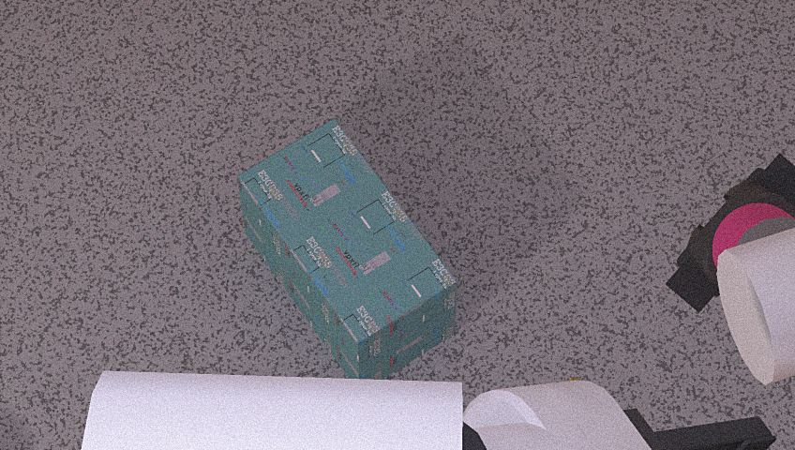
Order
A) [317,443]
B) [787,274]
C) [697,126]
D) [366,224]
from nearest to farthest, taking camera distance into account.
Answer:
[317,443], [787,274], [366,224], [697,126]

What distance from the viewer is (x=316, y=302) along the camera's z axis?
131.0cm

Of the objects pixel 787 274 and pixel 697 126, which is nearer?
pixel 787 274

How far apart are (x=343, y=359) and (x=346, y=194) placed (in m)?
0.099

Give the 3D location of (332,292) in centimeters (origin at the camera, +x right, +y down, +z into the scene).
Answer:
(-3.7, 3.8, 128.3)

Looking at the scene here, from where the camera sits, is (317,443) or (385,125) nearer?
(317,443)

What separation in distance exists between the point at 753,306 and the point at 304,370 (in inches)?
16.51

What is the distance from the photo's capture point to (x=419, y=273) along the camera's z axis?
1.288 m

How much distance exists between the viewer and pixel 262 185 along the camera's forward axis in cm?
131.1

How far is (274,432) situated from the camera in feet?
2.325

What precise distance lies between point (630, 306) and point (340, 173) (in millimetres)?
197

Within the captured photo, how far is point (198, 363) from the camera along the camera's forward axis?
135.1cm

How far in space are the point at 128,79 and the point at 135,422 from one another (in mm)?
743

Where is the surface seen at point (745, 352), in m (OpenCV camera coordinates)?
(0.157, 0.058, 1.024)

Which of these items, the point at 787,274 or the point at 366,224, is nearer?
the point at 787,274

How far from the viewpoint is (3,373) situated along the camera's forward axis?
134.8 centimetres

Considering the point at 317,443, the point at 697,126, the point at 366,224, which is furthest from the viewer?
the point at 697,126

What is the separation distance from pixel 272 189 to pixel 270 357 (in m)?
0.108

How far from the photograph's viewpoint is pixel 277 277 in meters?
1.369

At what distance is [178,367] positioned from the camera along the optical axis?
4.427 ft

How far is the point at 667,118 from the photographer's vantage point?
142.1 cm

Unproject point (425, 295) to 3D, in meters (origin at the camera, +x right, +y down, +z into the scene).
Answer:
(0.016, 0.040, 1.282)

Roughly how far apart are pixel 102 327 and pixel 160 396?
648 millimetres
